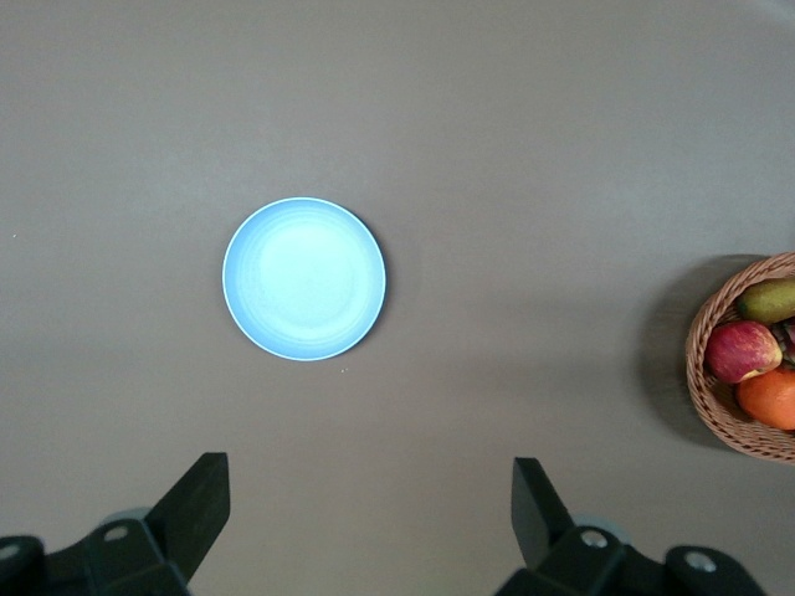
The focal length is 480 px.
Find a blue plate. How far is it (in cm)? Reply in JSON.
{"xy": [304, 273], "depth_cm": 60.1}
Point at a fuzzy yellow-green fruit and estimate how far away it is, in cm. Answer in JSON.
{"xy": [765, 303], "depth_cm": 53.3}
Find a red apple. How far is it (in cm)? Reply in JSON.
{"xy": [743, 350], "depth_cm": 52.1}
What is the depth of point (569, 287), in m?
0.599
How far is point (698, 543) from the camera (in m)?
0.634
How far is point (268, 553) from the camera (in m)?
0.658
